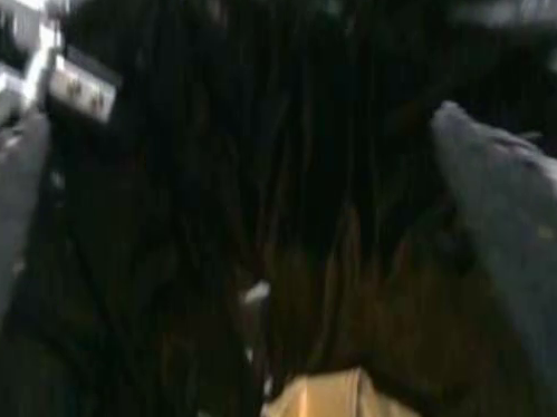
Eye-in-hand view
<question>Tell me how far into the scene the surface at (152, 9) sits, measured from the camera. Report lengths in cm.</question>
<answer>21.5 cm, roughly.</answer>
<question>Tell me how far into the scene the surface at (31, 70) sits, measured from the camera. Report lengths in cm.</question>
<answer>18.7 cm, roughly.</answer>
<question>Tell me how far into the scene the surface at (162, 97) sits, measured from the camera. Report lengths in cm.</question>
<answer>23.2 cm, roughly.</answer>
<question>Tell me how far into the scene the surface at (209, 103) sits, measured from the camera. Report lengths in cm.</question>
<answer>23.6 cm, roughly.</answer>
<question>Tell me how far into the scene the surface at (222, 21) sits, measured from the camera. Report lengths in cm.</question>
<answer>21.7 cm, roughly.</answer>
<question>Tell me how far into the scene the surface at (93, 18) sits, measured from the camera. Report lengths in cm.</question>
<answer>20.3 cm, roughly.</answer>
